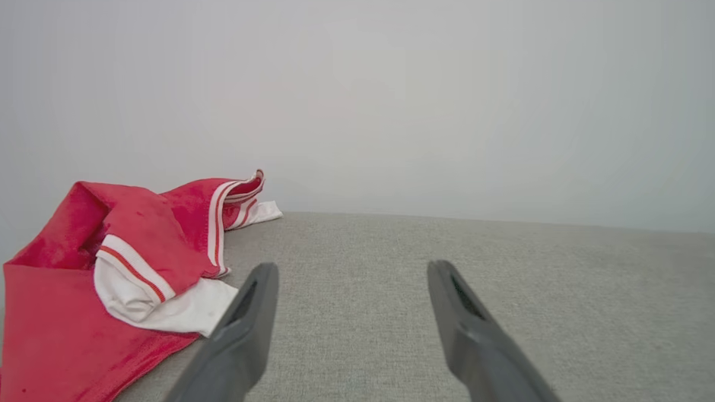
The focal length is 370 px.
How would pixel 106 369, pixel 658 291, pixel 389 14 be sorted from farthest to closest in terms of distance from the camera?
pixel 389 14
pixel 658 291
pixel 106 369

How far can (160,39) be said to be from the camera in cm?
50.1

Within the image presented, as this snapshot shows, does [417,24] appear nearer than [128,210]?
No

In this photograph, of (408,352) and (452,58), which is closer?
(408,352)

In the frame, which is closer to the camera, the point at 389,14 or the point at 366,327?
the point at 366,327

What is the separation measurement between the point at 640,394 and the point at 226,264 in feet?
1.125

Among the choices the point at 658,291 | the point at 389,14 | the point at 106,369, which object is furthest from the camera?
the point at 389,14

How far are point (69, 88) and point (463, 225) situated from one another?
57.6 centimetres

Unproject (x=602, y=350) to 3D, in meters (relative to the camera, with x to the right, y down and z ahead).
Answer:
(0.179, 0.109, 0.266)

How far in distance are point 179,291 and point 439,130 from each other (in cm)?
42.6

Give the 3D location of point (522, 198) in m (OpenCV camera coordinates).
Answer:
(0.270, -0.004, 0.618)

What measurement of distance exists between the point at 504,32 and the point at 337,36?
223 mm

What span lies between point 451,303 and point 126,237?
0.261m

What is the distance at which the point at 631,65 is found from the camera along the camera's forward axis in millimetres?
527

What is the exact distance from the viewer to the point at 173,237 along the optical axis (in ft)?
1.032

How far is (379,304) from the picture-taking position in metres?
0.306

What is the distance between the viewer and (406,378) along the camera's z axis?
244 mm

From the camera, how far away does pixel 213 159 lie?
580 millimetres

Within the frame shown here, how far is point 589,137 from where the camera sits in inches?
22.61

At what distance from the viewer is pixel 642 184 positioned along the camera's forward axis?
609 mm

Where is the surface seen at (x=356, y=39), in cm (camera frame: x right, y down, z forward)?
(-0.2, -21.6, 50.6)

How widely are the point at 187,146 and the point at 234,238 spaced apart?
240 mm

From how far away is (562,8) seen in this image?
0.495m
